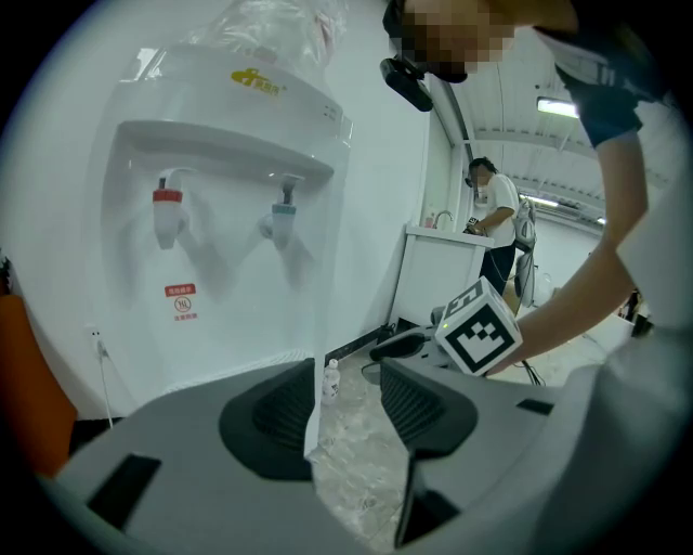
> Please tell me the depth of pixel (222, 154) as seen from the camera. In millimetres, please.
About 116 millimetres
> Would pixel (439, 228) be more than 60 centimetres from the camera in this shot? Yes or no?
Yes
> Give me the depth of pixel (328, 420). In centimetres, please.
About 51.0 centimetres
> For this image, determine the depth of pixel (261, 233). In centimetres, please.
About 18.6 centimetres
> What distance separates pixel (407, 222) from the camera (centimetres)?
About 100.6 centimetres
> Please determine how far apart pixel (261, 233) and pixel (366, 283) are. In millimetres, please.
About 694 millimetres
